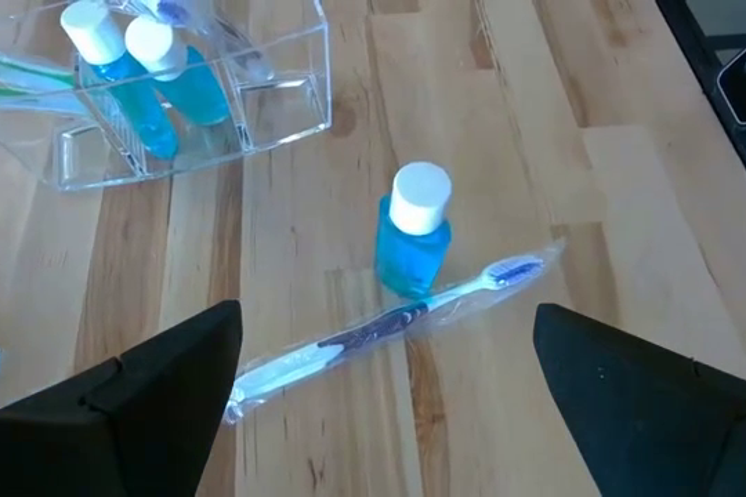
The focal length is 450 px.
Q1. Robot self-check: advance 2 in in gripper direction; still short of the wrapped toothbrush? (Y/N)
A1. Y.

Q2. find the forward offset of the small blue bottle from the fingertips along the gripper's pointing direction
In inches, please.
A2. 3.2

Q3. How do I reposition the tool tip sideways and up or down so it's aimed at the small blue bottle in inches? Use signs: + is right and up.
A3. +0.7, +0.1

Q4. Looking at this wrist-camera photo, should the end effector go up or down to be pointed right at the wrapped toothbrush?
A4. down

